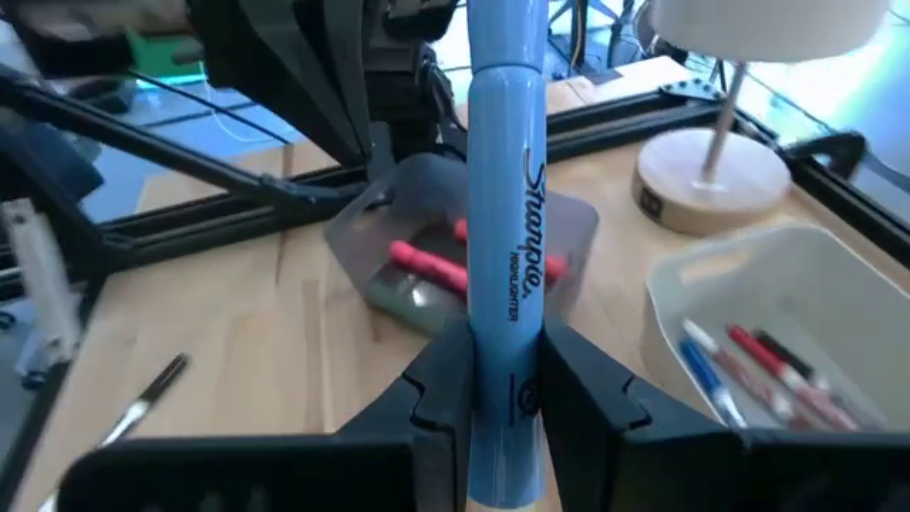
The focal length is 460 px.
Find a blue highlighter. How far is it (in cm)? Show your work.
Pixel: (506, 450)
Endpoints: (468, 254), (545, 254)
Span in pixels = 545 − 468 = 77 px
True span ≈ 1.5 cm
Distance = focal length × true span / span in pixels = 460 × 1.5 / 77 = 9.0 cm
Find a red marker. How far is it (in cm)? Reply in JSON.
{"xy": [555, 262], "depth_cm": 36.0}
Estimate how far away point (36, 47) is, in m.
0.16
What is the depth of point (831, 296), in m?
0.32
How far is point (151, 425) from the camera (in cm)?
35.8
